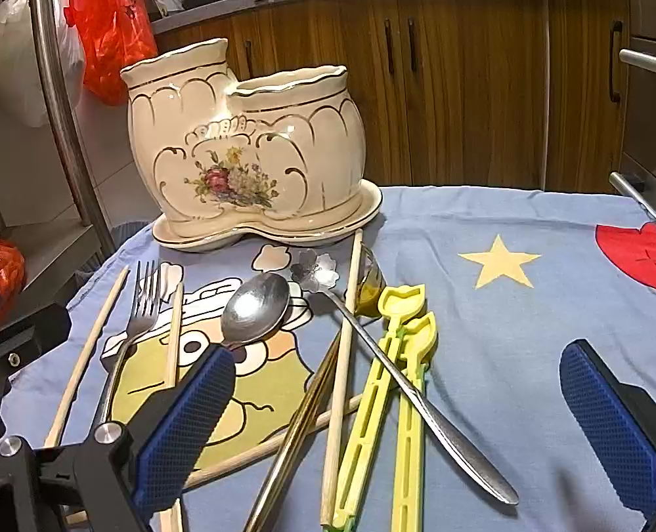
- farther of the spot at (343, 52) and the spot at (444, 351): The spot at (343, 52).
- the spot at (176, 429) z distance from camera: 83 mm.
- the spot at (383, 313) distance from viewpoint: 206 mm.
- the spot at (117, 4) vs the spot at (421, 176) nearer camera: The spot at (117, 4).
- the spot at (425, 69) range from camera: 978 mm.
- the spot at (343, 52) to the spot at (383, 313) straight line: 995 mm.
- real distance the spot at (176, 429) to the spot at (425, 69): 1098 mm.
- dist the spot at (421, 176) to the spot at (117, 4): 1001 mm.
